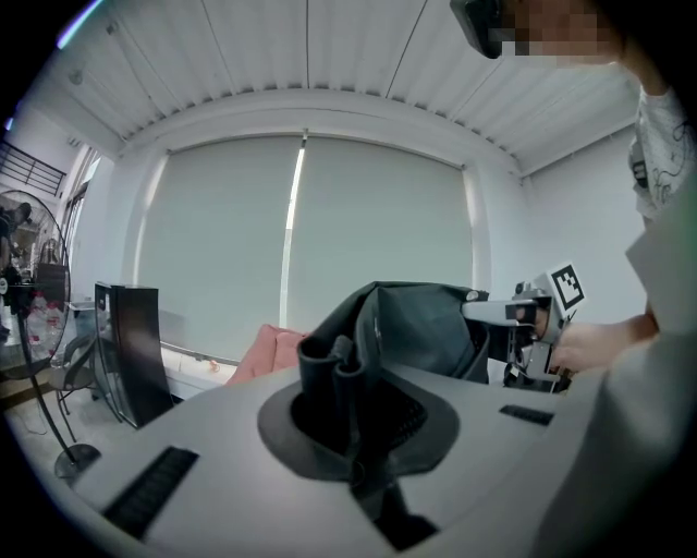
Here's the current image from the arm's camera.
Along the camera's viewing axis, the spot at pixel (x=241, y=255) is 1.155 m out.
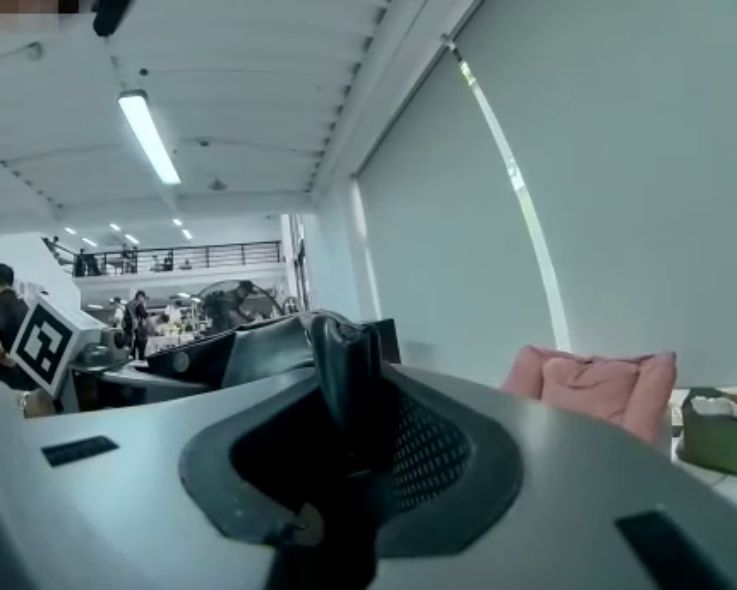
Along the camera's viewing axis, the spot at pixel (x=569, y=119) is 0.717 m out.
